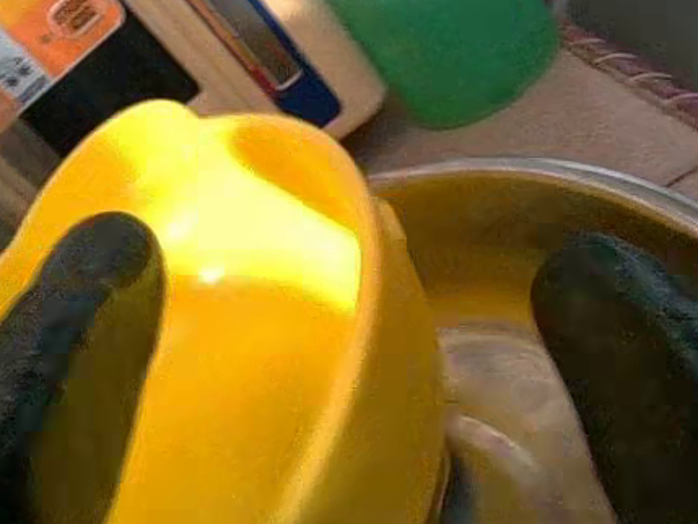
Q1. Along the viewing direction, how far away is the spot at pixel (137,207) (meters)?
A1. ~0.144 m

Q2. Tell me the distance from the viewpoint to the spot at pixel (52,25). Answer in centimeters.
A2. ~19.8 cm

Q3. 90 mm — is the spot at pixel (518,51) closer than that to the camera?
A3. no

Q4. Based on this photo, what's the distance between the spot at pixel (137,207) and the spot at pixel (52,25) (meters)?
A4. ~0.095 m

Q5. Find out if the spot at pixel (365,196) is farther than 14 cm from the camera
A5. no

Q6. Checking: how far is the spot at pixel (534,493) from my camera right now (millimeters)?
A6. ~129 mm

